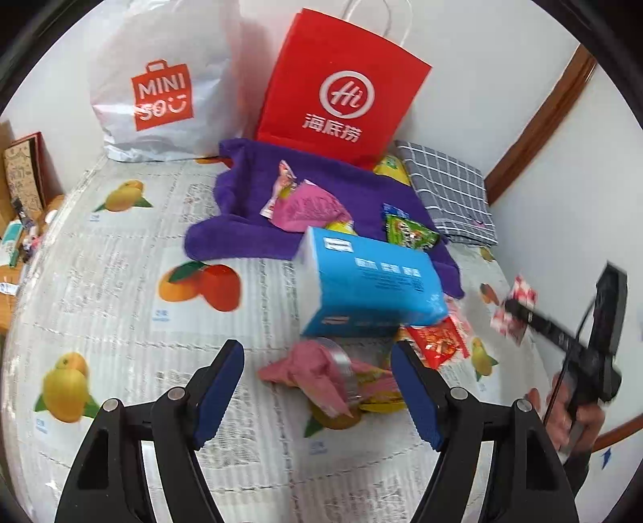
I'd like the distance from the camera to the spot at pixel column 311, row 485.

approximately 146 millimeters

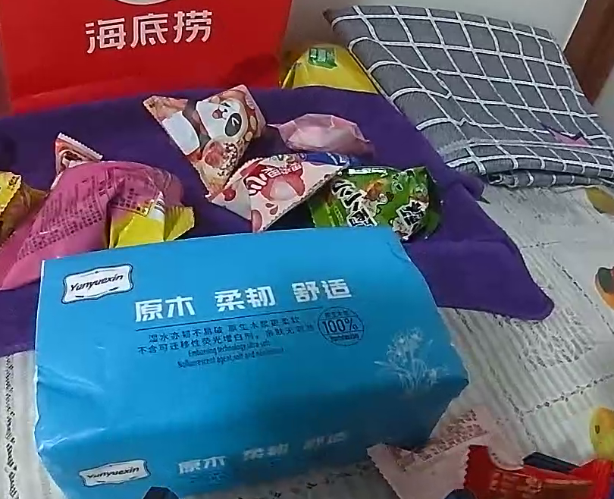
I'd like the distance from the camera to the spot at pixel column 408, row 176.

approximately 260 millimeters

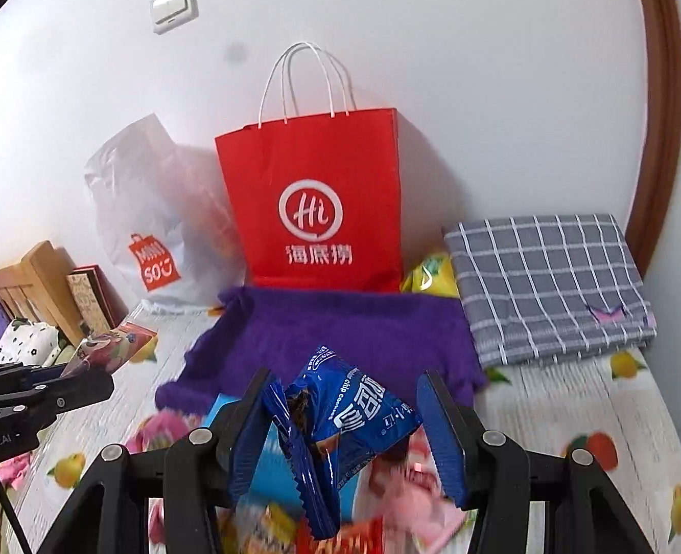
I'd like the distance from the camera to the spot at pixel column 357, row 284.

approximately 448 millimeters

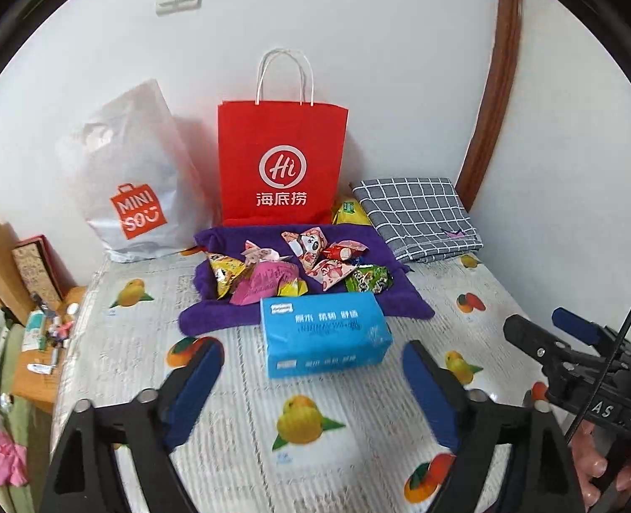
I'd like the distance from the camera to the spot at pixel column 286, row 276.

approximately 353 millimeters

